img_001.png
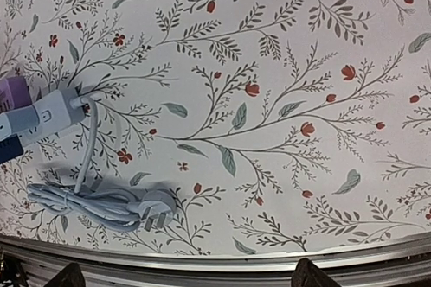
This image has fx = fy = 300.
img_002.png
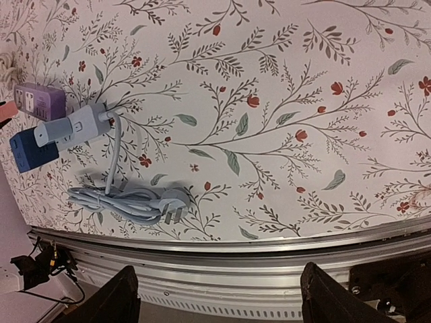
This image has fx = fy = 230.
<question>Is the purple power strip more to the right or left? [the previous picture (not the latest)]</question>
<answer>Left</answer>
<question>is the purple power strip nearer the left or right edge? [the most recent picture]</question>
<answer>Left</answer>
